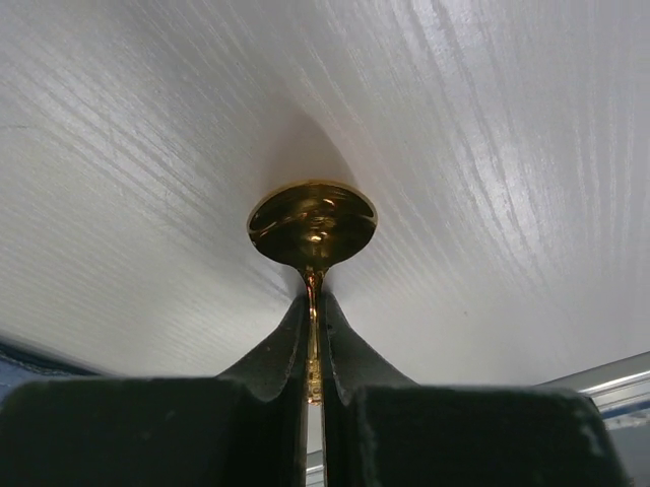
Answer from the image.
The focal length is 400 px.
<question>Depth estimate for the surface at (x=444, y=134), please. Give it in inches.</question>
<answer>4.0</answer>
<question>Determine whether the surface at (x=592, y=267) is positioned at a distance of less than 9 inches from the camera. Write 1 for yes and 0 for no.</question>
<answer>1</answer>
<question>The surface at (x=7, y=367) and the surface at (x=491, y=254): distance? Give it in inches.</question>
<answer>7.3</answer>
